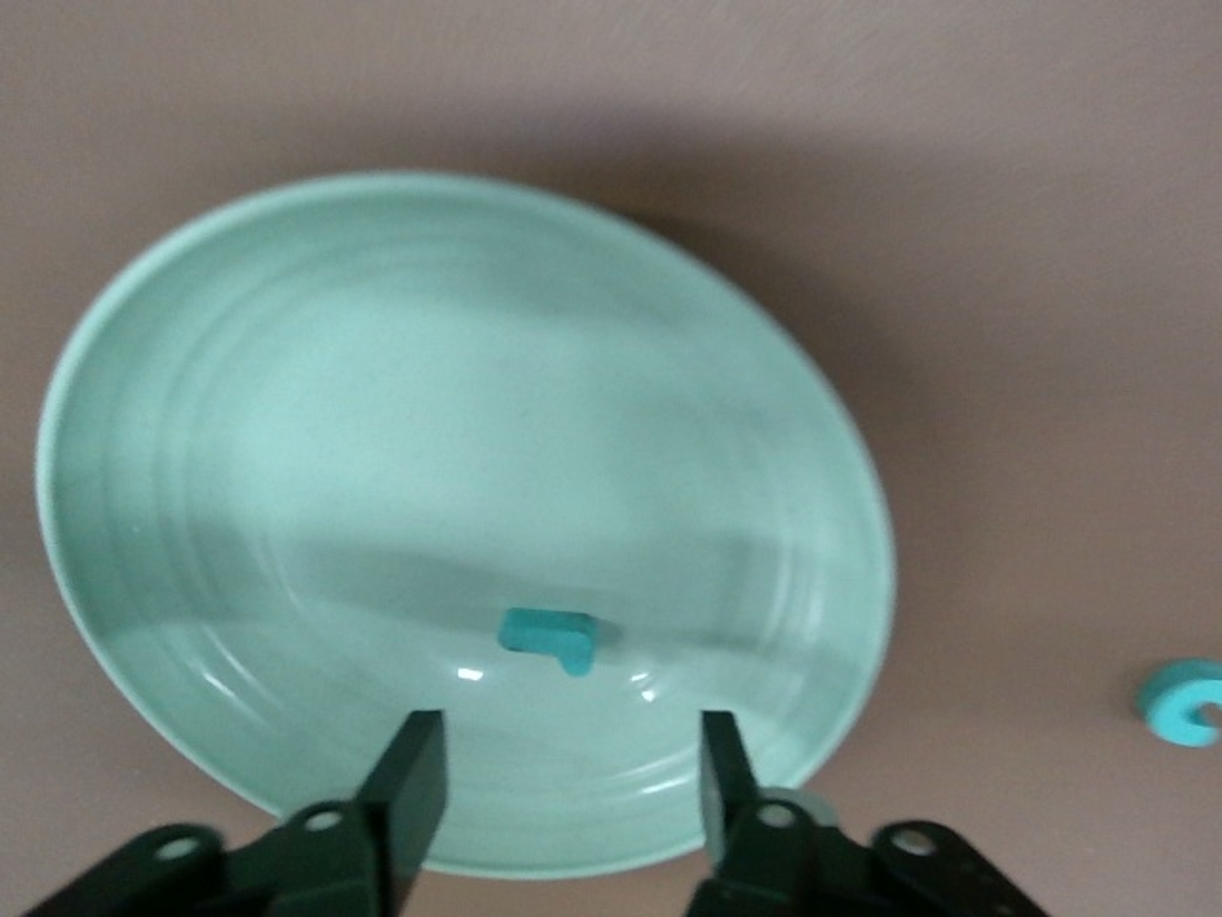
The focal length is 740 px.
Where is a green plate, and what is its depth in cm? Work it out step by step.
Pixel: (371, 415)
Endpoints: (54, 381), (879, 662)
Size in the image = sqrt((879 - 54)^2 + (662 - 381)^2) = 872 px
True size: about 18.9 cm
Depth = focal length * true size / size in the image = 740 * 18.9 / 872 = 16.0 cm
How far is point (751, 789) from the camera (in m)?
0.124
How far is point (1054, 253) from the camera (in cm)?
15.2
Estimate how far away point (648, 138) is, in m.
0.147
